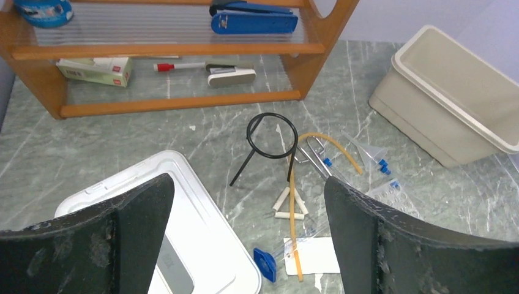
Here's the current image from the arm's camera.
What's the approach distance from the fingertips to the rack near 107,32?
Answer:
About 0.311 m.
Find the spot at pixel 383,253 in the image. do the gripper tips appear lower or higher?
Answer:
Higher.
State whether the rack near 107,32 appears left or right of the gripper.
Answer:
Left.
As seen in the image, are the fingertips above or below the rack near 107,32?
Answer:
Below.
